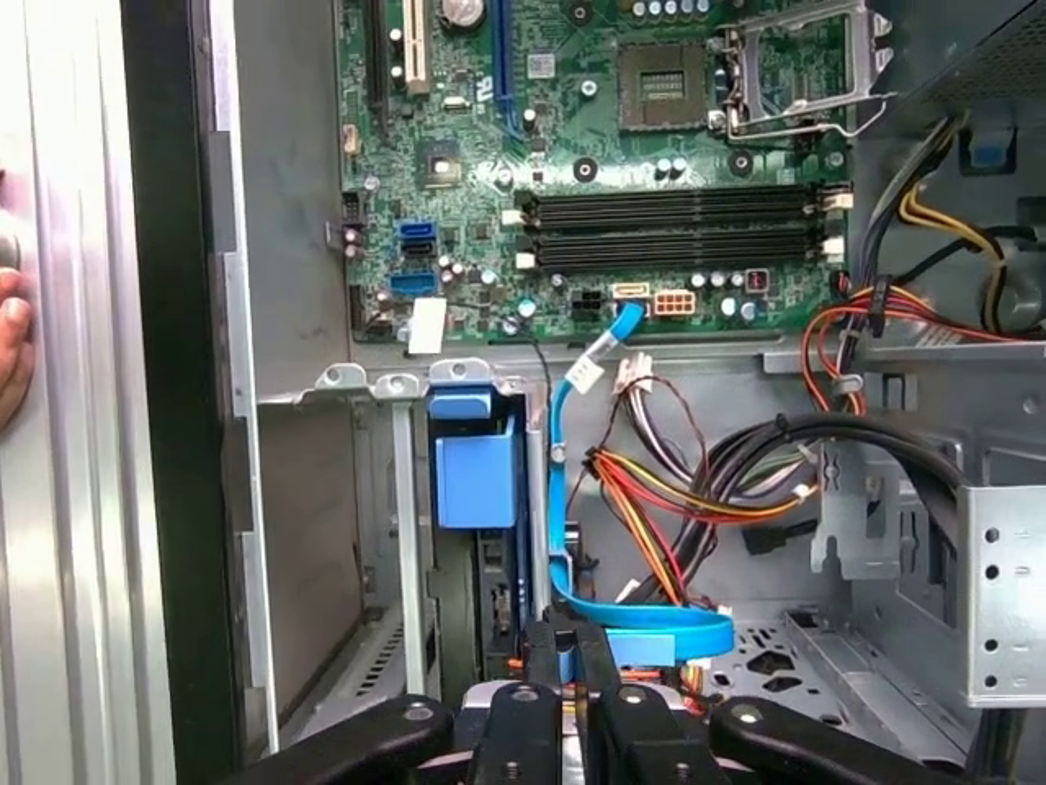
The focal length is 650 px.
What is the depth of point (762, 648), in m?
0.305
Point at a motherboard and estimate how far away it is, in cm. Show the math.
Location: (543, 170)
Endpoints: (344, 170), (847, 170)
Apparent size = 847 - 344 = 503 px
True size ~ 24.4 cm
Depth = focal length * true size / apparent size = 650 * 24.4 / 503 = 31.5 cm
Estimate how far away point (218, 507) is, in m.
0.173
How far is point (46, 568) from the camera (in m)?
0.364
